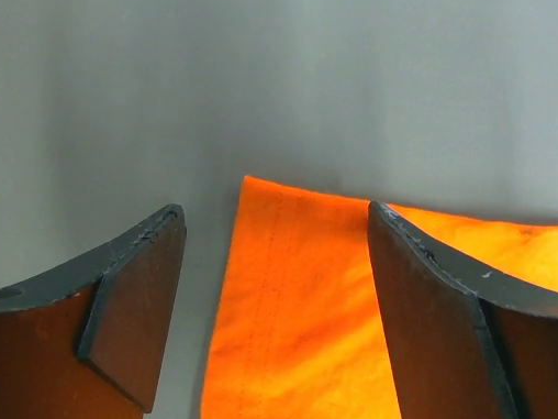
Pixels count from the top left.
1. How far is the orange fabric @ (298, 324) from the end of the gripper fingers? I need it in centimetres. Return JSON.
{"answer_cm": 4.2}
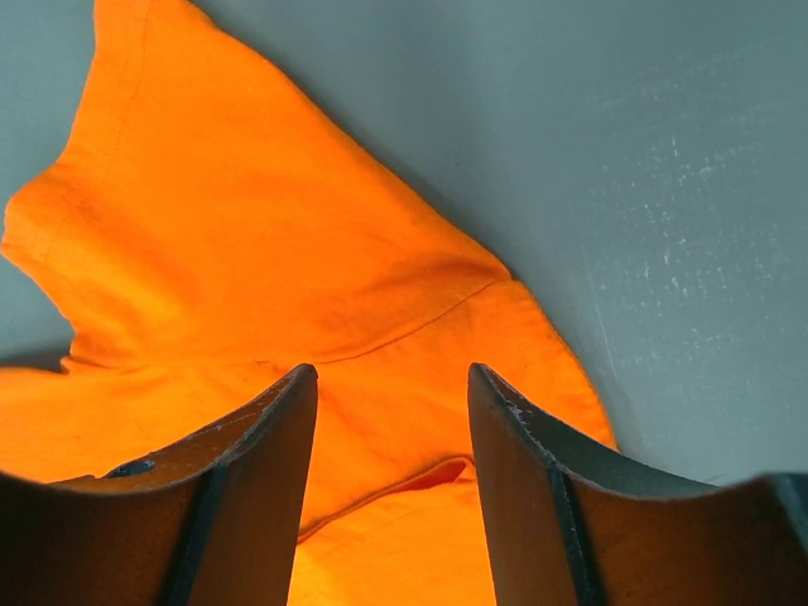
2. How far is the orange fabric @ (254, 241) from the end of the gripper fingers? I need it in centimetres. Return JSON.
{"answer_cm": 9.1}
